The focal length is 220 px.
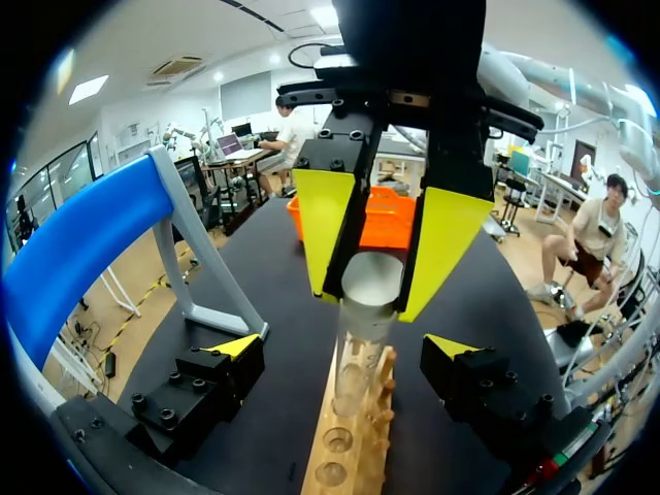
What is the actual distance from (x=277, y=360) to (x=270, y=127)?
5809 mm

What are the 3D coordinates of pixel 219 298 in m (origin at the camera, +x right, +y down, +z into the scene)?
(-0.218, 0.073, 0.345)

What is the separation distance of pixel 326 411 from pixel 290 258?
30.9cm

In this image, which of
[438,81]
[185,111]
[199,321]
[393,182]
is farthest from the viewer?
[185,111]

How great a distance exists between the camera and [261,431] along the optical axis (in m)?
0.178

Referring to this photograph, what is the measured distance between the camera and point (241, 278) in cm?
38.8

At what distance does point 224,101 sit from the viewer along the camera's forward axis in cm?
424.8

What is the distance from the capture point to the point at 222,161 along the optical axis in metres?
1.654

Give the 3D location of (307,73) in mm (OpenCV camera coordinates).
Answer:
(-767, -4306, 3734)

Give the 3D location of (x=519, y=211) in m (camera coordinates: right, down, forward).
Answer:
(2.953, -0.758, 2.675)

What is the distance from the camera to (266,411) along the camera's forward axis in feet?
0.654

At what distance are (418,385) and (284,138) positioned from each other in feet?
7.813

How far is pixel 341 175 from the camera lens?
0.078m

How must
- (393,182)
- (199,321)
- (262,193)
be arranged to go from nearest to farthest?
(199,321)
(393,182)
(262,193)

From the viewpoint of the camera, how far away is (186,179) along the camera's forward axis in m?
1.004

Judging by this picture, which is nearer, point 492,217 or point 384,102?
point 384,102

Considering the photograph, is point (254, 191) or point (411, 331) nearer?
point (411, 331)

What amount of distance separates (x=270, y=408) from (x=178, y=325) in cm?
22.3

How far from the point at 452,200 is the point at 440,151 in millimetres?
22

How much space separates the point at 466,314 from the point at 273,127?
5.795 meters

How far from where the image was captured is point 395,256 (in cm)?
43.7

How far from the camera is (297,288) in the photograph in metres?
0.369

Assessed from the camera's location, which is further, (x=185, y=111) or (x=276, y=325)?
(x=185, y=111)
